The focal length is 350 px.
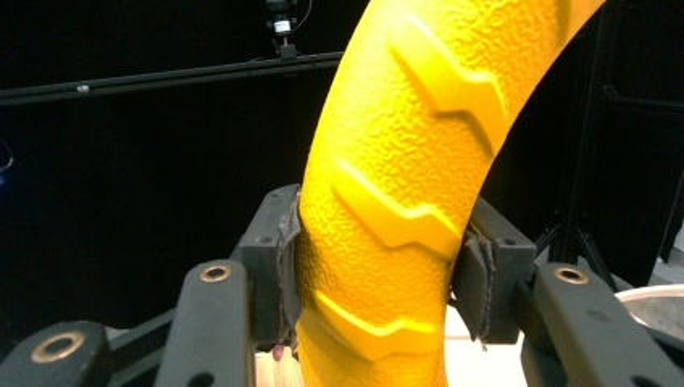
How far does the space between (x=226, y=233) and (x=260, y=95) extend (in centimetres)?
46.9

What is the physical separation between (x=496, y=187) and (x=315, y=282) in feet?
4.578

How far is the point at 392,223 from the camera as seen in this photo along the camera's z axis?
0.074m

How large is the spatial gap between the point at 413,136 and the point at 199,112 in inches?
41.29

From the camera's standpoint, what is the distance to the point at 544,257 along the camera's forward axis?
145.1 centimetres

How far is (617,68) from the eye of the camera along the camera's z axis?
1.055 meters

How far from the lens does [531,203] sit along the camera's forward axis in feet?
4.585

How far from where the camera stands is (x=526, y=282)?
7.6 cm

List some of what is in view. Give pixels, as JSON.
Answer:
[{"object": "yellow ring", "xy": [396, 210]}]

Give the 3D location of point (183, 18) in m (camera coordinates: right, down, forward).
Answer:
(-0.414, -0.457, 0.911)

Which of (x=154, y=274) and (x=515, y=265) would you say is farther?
(x=154, y=274)

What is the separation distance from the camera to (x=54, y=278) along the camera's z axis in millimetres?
1111

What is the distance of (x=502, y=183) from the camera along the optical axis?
4.396 feet

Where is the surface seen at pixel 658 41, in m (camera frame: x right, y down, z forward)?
(0.864, -0.414, 0.951)

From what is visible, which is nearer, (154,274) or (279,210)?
(279,210)

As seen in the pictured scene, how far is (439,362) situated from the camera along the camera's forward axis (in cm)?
9.3

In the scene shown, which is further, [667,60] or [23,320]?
[23,320]

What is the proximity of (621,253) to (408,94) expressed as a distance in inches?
57.92
